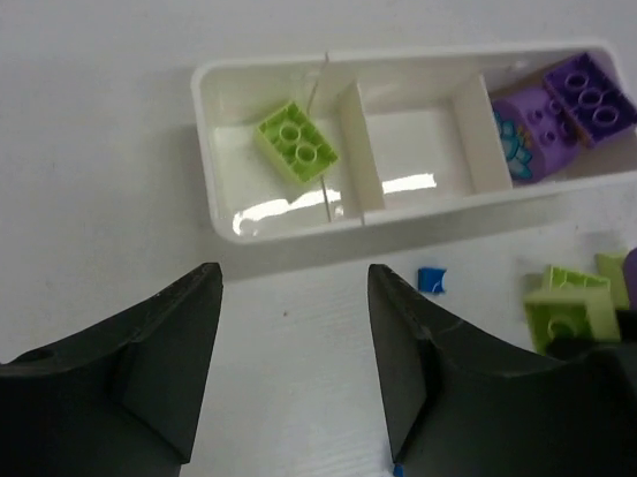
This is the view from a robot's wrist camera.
- To blur out the purple brick at pixel <600, 111> for privacy, which half of the image can stay sharp, left or right?
= left
- After turning this image a quarter turn clockwise, is the purple brick at pixel <600, 111> below or above the lime green brick at pixel <288, 137>?
= below
